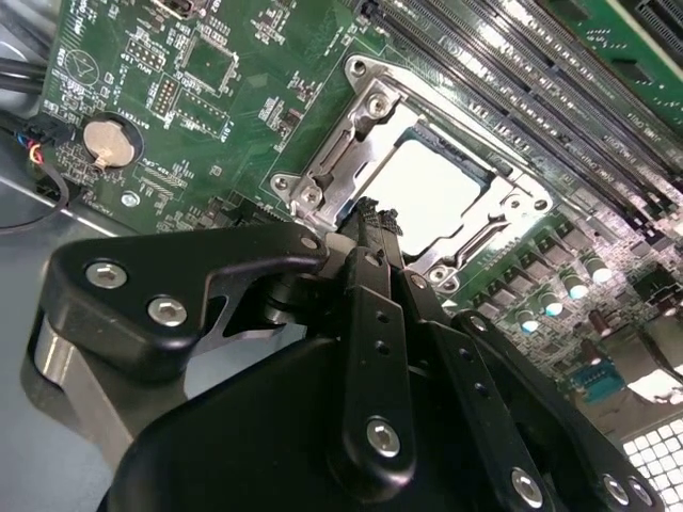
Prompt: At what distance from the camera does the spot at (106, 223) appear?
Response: 19.4 cm

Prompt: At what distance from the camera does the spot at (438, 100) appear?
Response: 15.3 cm

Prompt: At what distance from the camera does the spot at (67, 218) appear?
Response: 18.5 cm

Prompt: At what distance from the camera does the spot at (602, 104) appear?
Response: 15.0 cm

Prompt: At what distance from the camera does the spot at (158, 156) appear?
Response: 17.5 cm

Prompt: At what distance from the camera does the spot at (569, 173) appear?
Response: 16.8 cm

